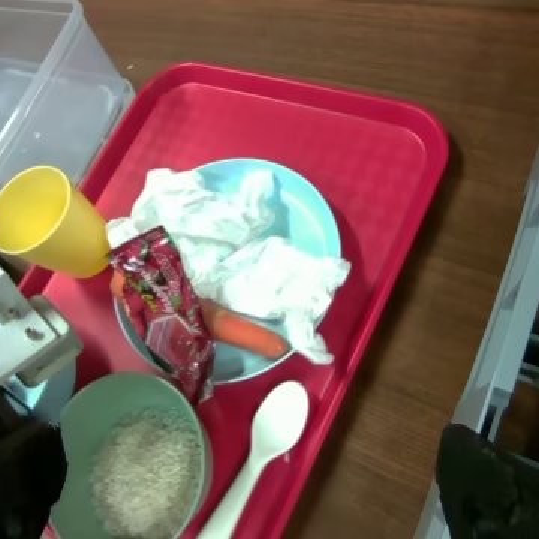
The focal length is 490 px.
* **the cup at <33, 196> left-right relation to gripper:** Left
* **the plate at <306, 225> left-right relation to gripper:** Right
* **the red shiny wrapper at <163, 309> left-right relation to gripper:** Left
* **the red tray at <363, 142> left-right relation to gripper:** Right
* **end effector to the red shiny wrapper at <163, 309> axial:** 235mm
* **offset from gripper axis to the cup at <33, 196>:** 179mm to the left and 41mm down
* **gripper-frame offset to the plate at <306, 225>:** 43mm to the right, 52mm down and 277mm forward
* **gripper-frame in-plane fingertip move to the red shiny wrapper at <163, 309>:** 61mm to the left and 101mm down
